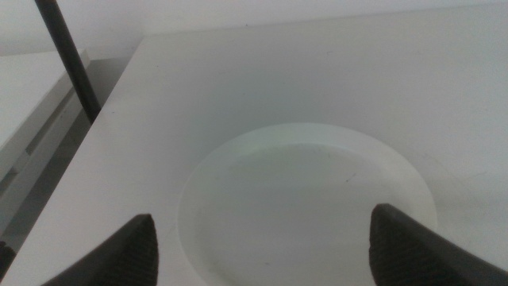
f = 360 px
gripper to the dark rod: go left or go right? I'd say left.
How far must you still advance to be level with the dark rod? I'd say 292 mm.
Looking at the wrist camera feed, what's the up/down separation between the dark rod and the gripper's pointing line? Target offset 30 mm up.
